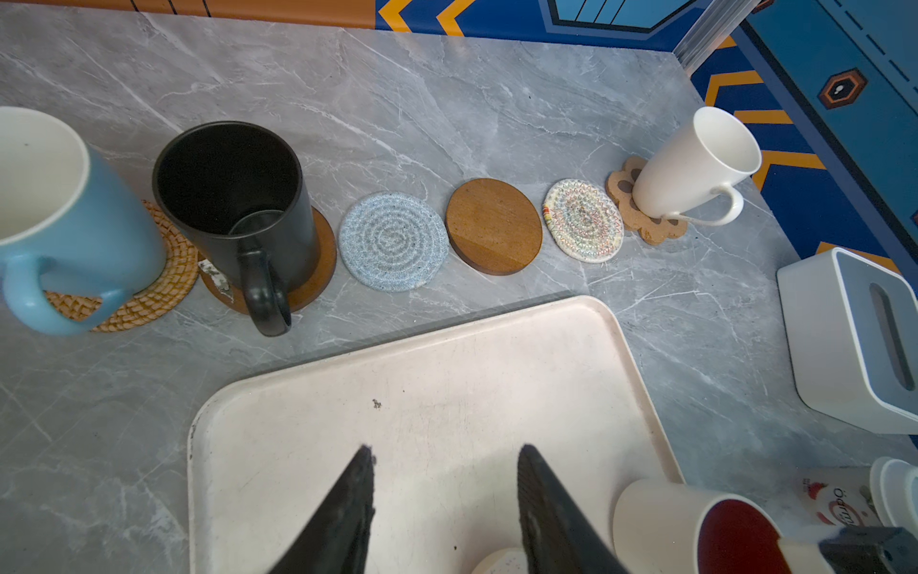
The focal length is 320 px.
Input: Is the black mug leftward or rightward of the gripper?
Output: Left.
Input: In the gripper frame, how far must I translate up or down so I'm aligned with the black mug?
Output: Up 0.031 metres.
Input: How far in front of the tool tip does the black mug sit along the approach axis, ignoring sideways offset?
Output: ~0.196 metres.
